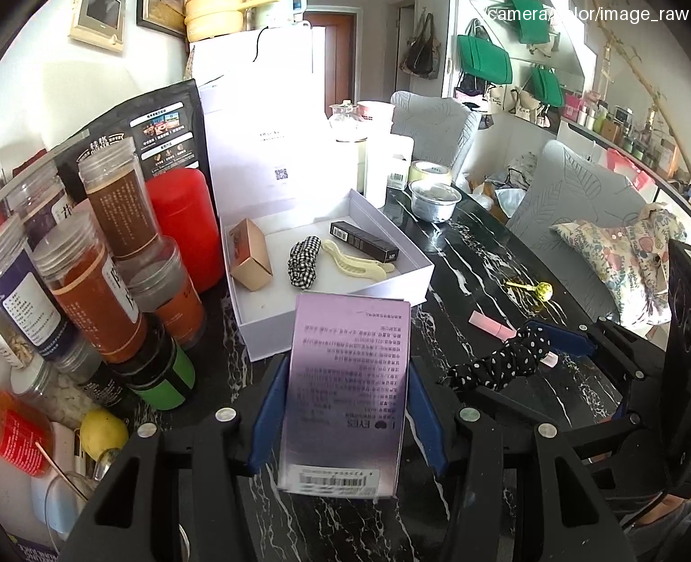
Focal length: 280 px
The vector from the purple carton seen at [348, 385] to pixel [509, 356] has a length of one hundred two millimetres.
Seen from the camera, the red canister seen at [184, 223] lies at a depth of two hundred sixty-eight millimetres.
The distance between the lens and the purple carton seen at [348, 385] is one hundred five millimetres.
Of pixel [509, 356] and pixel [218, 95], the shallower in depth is pixel [509, 356].
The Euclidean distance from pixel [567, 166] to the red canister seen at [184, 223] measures seven hundred seventy-seven millimetres.
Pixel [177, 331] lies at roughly two hundred fifty-one millimetres from the camera.
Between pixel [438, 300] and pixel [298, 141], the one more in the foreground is pixel [438, 300].
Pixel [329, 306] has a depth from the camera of one hundred twenty millimetres.
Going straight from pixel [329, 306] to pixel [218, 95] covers four hundred seventy-three millimetres.
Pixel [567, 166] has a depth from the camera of four hundred sixty-seven millimetres.
